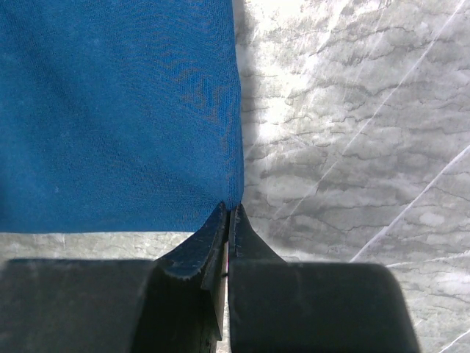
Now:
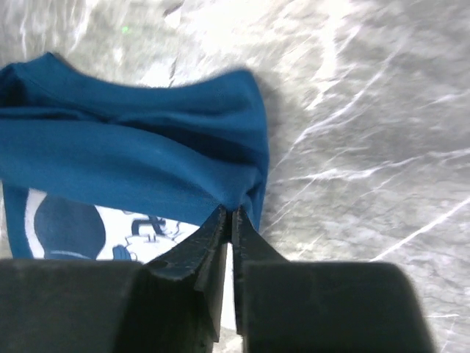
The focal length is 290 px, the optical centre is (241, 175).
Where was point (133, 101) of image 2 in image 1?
out of view
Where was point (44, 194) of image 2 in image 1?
out of view
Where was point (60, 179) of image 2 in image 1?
out of view
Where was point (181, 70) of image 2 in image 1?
out of view
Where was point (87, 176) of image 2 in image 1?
out of view
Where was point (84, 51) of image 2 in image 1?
out of view
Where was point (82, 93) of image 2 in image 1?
out of view
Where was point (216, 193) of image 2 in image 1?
moved
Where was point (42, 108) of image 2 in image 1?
out of view
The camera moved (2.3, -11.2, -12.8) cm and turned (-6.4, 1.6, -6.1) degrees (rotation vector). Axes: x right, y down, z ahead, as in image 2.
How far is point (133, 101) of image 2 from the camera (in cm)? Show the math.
Same point in image 1: out of view, so can't triangulate
Estimated depth ~ 19.1 cm
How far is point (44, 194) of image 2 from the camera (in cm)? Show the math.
Same point in image 1: out of view, so can't triangulate
Estimated depth ~ 21.8 cm
